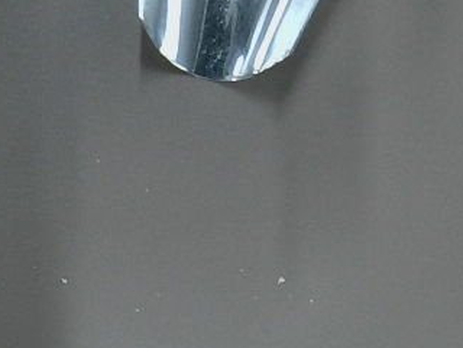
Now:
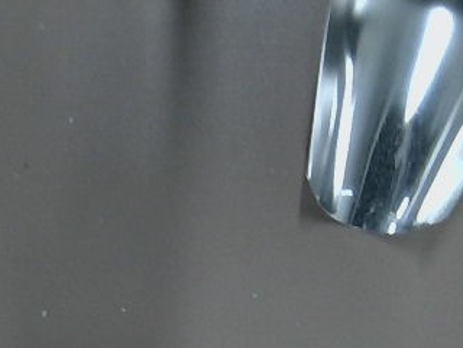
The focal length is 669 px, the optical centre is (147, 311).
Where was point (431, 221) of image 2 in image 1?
[281, 59]
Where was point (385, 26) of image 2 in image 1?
out of view
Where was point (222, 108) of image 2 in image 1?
out of view
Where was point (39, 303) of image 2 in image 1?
out of view
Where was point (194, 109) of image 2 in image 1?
out of view
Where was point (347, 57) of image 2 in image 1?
out of view
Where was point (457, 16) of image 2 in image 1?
out of view
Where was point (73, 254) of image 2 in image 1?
out of view
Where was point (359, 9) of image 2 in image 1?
out of view
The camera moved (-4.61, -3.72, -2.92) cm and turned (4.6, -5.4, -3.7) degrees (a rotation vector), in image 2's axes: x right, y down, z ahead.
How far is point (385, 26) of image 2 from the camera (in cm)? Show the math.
Same point in image 1: out of view, so can't triangulate
Depth by eye ~ 31.5 cm
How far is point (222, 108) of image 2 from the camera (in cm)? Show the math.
Same point in image 1: out of view, so can't triangulate
Depth by eye ~ 35.0 cm
